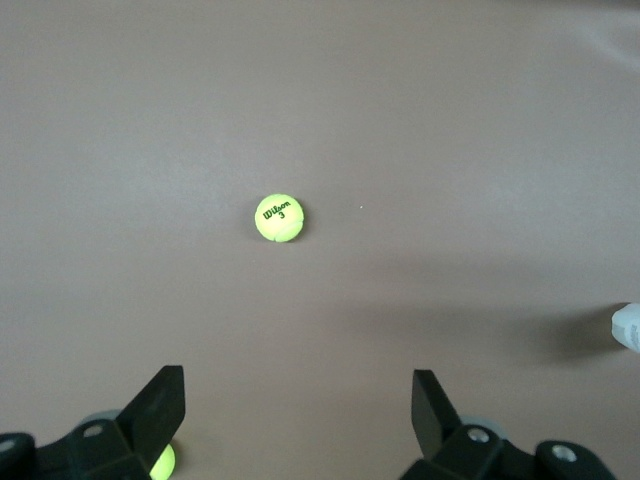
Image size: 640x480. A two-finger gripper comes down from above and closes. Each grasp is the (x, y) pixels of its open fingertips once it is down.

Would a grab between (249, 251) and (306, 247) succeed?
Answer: No

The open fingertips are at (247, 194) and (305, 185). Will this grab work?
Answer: No

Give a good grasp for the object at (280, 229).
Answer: [[279, 247], [281, 187]]

